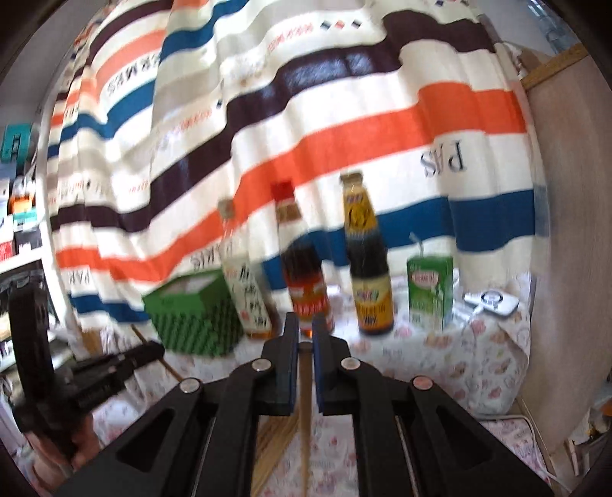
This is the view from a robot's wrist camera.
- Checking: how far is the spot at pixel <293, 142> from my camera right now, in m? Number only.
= 0.335
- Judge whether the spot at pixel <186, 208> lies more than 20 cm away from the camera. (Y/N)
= Y
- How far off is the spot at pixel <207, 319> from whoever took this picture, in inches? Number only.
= 13.7
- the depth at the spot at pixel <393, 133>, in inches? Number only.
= 11.2
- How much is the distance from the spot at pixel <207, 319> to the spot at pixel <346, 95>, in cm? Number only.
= 40.1
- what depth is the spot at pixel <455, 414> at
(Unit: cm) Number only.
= 4.7
